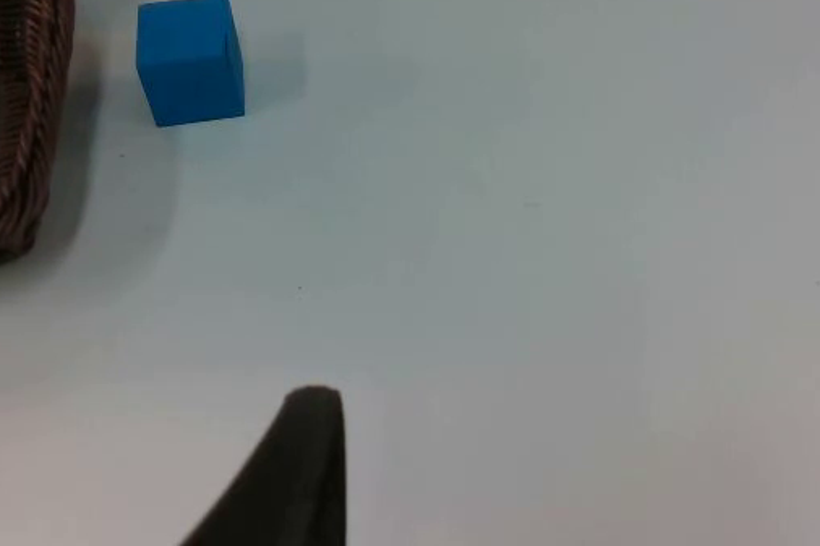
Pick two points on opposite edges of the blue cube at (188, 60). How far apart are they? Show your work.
Actual span ≈ 6.6 cm
Edge pixels: (181, 1), (196, 120)
Span in pixels = √((196 − 181)² + (120 − 1)²) = 120 px
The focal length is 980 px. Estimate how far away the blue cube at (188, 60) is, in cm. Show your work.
Distance from the camera = focal length × actual span / span in pixels = 980 × 6.6 / 120 = 53.9 cm
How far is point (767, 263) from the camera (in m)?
0.471
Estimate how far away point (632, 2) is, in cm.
59.9
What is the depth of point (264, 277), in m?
0.485
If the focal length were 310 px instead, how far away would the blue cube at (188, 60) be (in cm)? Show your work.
Distance from the camera = focal length × actual span / span in pixels = 310 × 6.6 / 120 = 17.1 cm
